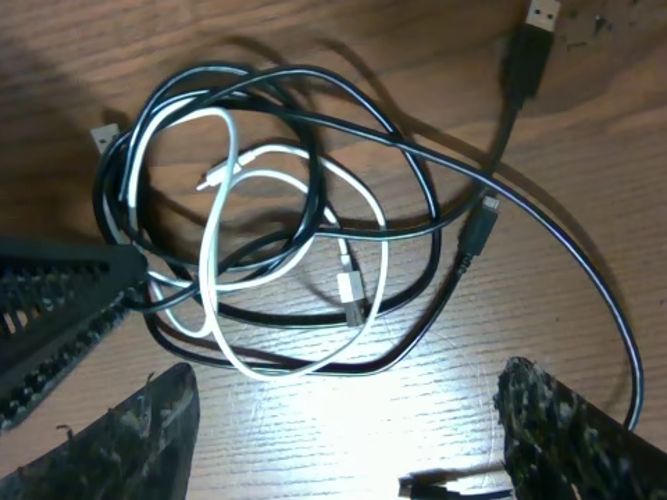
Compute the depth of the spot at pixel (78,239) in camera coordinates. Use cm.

23.8 centimeters

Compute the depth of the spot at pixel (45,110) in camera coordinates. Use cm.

22.6 centimeters

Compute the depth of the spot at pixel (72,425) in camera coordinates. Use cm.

26.2 centimeters

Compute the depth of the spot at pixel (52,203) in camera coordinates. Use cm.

23.6 centimeters

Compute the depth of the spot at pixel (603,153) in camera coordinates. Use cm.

19.6 centimeters

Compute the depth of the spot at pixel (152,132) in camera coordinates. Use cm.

21.2 centimeters

